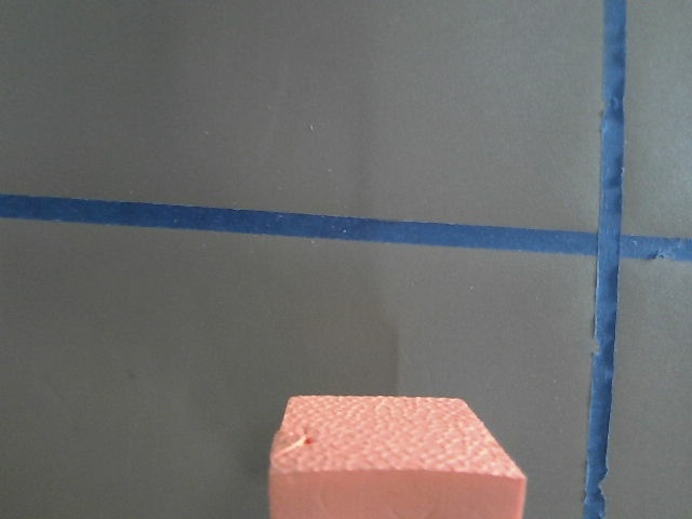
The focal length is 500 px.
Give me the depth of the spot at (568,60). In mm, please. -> 216 millimeters
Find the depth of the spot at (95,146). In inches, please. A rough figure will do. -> 8 inches
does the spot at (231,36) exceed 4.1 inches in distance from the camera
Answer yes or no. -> Yes
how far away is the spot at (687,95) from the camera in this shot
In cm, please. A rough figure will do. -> 22 centimeters
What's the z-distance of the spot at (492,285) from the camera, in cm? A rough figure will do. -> 21 centimeters
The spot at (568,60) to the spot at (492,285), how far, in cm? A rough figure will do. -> 10 centimeters
